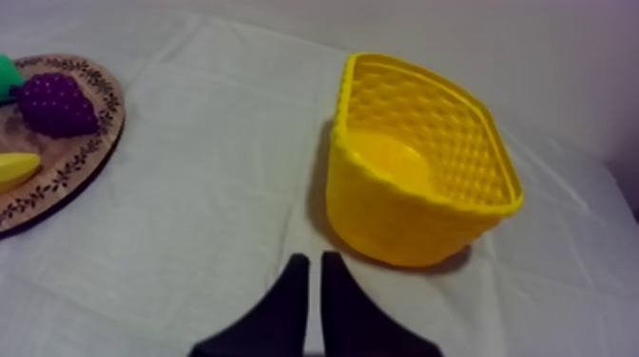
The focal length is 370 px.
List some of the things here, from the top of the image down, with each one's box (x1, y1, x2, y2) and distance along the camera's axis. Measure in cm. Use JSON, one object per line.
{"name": "yellow plastic basket", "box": [326, 53, 523, 267], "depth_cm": 44.7}
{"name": "brown patterned plate", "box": [0, 54, 125, 237], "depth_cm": 28.3}
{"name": "purple toy grapes", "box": [10, 73, 98, 138], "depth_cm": 28.4}

